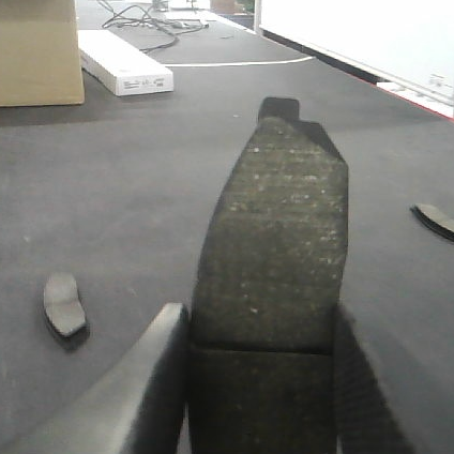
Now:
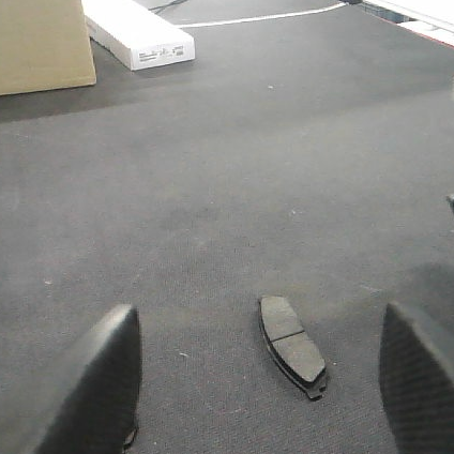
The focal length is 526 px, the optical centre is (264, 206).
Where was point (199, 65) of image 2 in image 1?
[176, 96]
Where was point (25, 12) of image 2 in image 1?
[27, 37]
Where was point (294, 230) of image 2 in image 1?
hidden
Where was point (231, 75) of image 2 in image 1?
[203, 105]
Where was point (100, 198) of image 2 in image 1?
[76, 186]
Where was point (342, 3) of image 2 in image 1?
[309, 57]
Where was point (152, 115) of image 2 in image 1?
[129, 129]
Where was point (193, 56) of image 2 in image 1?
[171, 88]
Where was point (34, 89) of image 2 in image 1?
[28, 103]
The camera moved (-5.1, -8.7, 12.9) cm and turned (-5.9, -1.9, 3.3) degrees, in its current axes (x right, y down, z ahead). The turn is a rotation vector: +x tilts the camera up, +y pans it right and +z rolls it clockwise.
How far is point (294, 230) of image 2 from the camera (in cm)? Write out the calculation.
Match in image 1: hidden, so can't triangulate
Depth by eye ≈ 59.4 cm
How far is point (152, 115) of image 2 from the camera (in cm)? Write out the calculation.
Match in image 1: (129, 129)
Lens distortion: small
Without the rotation = (129, 129) rotated by (5.9, 1.9, -3.3) degrees = (139, 81)
Parallax in y = 81 − 115 = -34 px
Pixels from centre = 81 − 206 = -125 px
Depth = (focal length × move down − pixels from centre × move ahead) ÷ parallax = (526 × (-8.7) − (-125) × 12.9) ÷ (-34) = (-4576.2 − (-1612.5)) ÷ (-34) = -2963.7 ÷ (-34) = 87.2 cm
